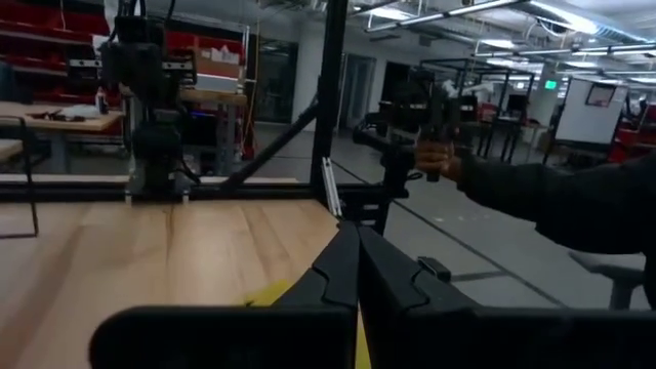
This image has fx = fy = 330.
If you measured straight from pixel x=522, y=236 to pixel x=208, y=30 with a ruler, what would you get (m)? 4.276 metres
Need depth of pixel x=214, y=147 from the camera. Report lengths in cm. 330.0 centimetres
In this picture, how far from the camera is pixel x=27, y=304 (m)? 0.376 metres
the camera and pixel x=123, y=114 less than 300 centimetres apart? yes
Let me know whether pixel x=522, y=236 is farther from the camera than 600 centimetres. no
